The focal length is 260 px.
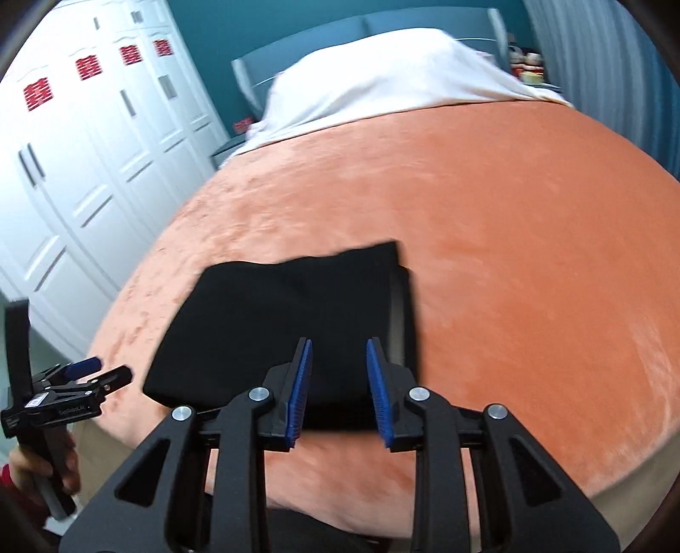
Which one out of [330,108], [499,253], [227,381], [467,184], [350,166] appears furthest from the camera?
[330,108]

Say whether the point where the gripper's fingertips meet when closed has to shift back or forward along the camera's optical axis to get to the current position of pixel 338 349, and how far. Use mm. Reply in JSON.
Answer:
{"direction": "forward", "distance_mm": 85}

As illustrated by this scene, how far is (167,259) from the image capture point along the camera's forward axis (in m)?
0.585

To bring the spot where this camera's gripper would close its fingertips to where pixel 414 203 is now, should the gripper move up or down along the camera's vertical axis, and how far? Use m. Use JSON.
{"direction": "up", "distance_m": 0.162}

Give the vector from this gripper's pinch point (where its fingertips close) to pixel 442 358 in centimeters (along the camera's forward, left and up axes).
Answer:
(9.7, -9.6, -3.8)

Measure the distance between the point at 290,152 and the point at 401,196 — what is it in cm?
63.0

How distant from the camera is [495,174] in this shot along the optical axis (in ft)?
1.383

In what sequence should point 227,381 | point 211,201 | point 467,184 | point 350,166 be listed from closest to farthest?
point 227,381 < point 467,184 < point 350,166 < point 211,201

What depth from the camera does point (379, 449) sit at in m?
0.185

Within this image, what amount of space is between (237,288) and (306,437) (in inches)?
7.87

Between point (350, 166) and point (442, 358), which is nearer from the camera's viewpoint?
point (442, 358)

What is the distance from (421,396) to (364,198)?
1.442 feet

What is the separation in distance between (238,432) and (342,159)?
70.4cm

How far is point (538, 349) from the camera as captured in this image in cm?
19.4

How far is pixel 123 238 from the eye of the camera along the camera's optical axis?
47.36 inches

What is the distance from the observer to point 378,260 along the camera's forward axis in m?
0.290

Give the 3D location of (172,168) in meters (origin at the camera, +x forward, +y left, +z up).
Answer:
(1.613, 1.276, 0.847)

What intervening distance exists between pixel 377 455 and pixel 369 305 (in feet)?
0.454

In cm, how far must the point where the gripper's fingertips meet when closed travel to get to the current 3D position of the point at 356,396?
7.2

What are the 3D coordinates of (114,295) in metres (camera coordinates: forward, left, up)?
(1.112, 1.285, -0.092)

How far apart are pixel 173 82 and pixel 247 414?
8.620ft

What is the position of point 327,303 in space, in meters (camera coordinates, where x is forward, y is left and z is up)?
(0.268, 0.011, -0.025)

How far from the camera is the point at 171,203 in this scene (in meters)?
1.618

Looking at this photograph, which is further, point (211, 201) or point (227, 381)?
point (211, 201)

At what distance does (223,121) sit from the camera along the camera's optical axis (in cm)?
210.3

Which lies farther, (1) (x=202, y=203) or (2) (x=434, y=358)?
(1) (x=202, y=203)

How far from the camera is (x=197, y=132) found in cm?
185.7
